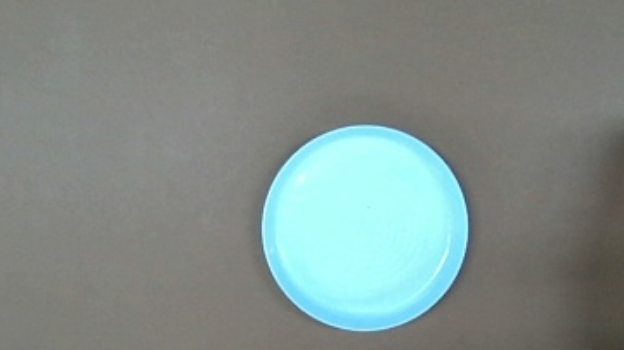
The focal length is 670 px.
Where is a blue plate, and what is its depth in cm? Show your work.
Location: (364, 210)
Opposite edges: (262, 227), (467, 227)
Apparent span = 467 - 262 = 205 px
Real span ≈ 18.6 cm
Distance = focal length × real span / apparent span = 670 × 18.6 / 205 = 60.8 cm
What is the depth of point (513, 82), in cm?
60.7
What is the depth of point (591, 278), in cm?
63.1
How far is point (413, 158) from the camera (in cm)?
60.4
